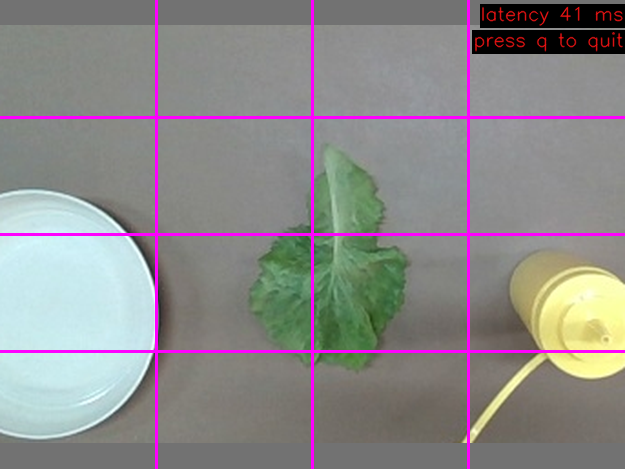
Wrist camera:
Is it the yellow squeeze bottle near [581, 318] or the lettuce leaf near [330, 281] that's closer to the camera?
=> the yellow squeeze bottle
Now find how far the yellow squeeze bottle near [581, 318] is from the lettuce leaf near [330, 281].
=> 225 mm
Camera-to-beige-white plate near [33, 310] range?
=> 573 mm
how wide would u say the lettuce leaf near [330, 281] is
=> 112 mm
